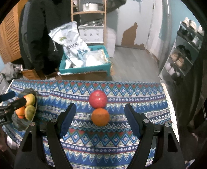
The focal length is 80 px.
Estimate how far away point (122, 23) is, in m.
1.09
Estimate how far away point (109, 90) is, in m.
0.34
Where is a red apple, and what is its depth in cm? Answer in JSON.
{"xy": [98, 99], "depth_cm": 27.0}
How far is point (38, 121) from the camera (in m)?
0.24
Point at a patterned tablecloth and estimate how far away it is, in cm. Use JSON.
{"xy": [116, 143], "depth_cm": 22.0}
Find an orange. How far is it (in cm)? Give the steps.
Pixel: (100, 117)
Edge pixels: (90, 117), (110, 117)
Apparent size = 110 - 90 = 20 px
Real size ≈ 6.4 cm
Depth = focal length · real size / apparent size = 80 · 6.4 / 20 = 25.6 cm
